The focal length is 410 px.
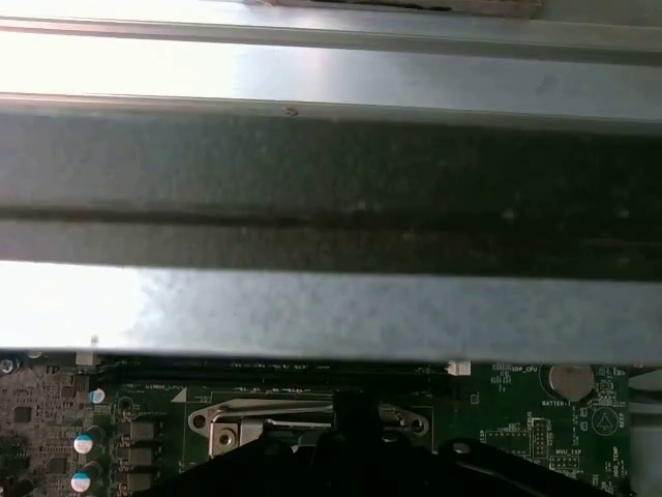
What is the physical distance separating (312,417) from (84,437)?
9.3cm

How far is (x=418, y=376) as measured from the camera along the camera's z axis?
17.7 cm

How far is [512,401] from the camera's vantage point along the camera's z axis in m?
0.180

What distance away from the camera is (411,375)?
0.581ft

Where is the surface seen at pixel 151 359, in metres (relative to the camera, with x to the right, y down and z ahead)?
(-0.075, 0.045, 0.172)

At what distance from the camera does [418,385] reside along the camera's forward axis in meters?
0.178

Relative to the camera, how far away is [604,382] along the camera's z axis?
0.182 meters

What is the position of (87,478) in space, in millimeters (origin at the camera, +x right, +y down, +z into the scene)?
(-97, 90, 163)

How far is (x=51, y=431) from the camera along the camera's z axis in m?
0.172

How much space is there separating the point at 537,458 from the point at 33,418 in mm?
218

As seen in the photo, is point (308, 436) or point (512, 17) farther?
point (512, 17)

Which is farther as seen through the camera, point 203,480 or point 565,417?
point 565,417

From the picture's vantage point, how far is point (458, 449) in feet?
0.352

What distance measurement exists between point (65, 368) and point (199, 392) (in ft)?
0.190

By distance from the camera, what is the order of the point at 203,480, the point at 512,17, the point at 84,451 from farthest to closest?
the point at 512,17 → the point at 84,451 → the point at 203,480

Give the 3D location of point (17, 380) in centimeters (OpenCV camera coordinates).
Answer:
(-13.3, 5.4, 17.3)

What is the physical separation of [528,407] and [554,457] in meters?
0.025

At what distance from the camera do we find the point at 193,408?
17.4 cm

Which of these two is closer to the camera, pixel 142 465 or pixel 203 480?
pixel 203 480

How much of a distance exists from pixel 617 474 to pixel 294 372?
0.150 meters

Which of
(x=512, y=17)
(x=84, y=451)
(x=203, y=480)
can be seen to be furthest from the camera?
(x=512, y=17)

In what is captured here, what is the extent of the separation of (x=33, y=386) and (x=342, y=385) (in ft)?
0.432

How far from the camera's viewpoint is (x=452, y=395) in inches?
7.05
